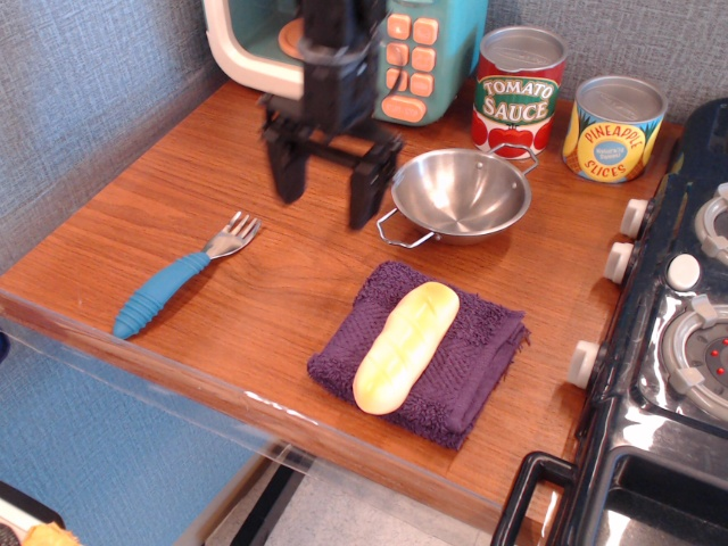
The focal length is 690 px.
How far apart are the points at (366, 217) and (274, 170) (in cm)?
6.9
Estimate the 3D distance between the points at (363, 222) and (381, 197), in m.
0.022
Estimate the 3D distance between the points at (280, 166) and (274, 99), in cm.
4.2
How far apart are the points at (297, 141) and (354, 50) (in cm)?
7.4
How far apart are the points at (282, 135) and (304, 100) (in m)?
0.036
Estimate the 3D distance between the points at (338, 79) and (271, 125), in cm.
6.9
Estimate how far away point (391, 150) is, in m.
0.409
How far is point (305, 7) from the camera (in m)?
0.374
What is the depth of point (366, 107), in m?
0.430
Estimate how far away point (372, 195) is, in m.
0.422
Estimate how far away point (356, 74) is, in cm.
40.2
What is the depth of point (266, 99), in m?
0.437
